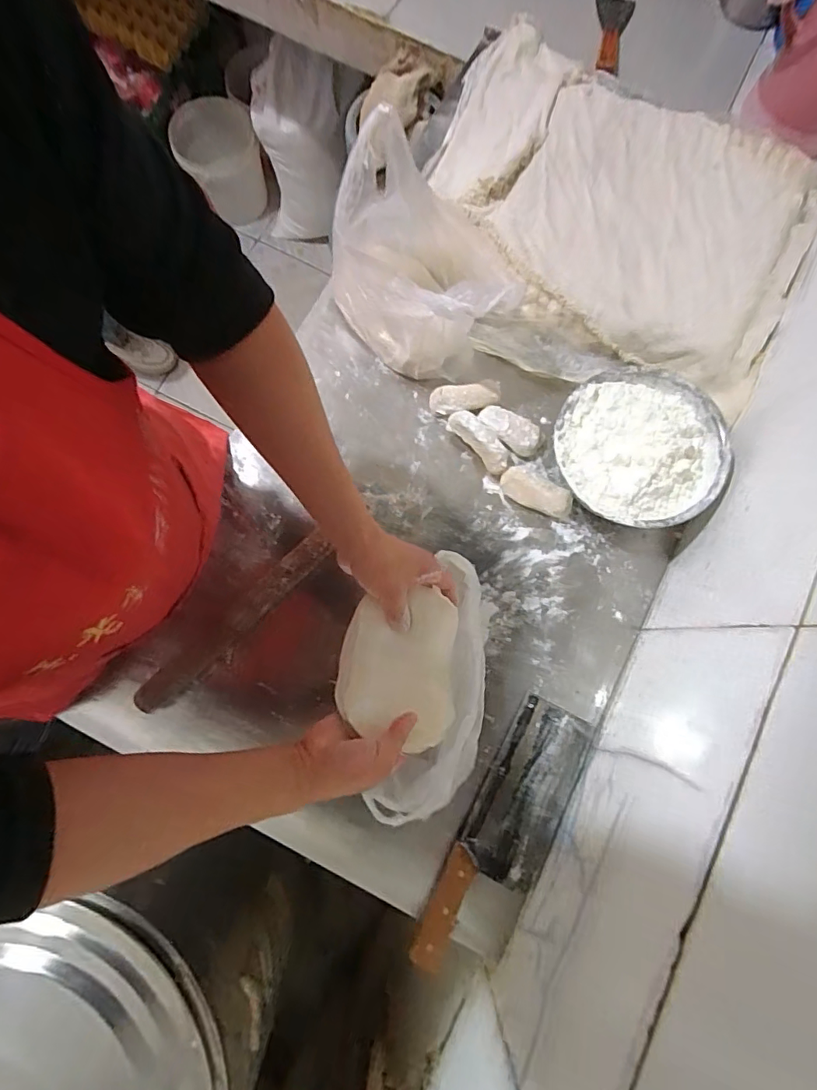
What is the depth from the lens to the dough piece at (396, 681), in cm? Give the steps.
Edge pixels: (416, 587), (416, 754)
Physical span parallel to the image plane ~ 17.7 cm
Span in pixels = 754 - 587 = 167 px
Focal length ~ 490 px
Depth = focal length * physical span / span in pixels = 490 * 17.7 / 167 = 51.9 cm
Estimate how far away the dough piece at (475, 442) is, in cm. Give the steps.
Edge pixels: (453, 412), (506, 469)
Physical span parallel to the image plane ~ 10.3 cm
Span in pixels = sqrt((506 - 453)**2 + (469 - 412)**2) = 78 px
Depth = focal length * physical span / span in pixels = 490 * 10.3 / 78 = 64.7 cm
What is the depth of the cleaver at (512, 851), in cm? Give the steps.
Edge pixels: (560, 708), (433, 973)
Physical span parallel to the image plane ~ 33.7 cm
Span in pixels = sqrt((560 - 433)**2 + (973 - 708)**2) = 294 px
Depth = focal length * physical span / span in pixels = 490 * 33.7 / 294 = 56.2 cm
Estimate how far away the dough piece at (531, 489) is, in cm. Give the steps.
Edge pixels: (503, 473), (569, 514)
Physical span parallel to the image plane ~ 10.2 cm
Span in pixels = sqrt((569 - 503)**2 + (514 - 473)**2) = 78 px
Depth = focal length * physical span / span in pixels = 490 * 10.2 / 78 = 64.1 cm
